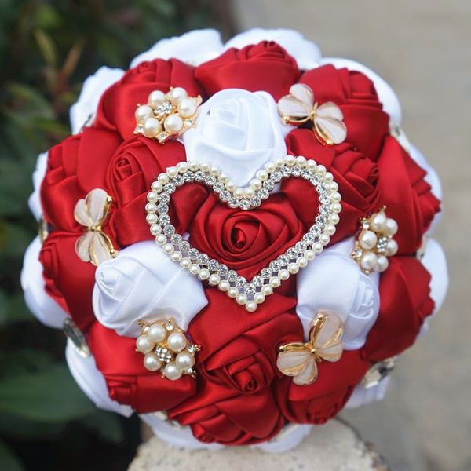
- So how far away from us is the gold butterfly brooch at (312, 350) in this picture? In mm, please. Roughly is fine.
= 430
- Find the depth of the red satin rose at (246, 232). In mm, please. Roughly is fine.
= 411
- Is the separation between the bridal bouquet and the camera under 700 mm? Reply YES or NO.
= YES.
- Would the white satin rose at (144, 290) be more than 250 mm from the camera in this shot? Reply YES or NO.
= YES.
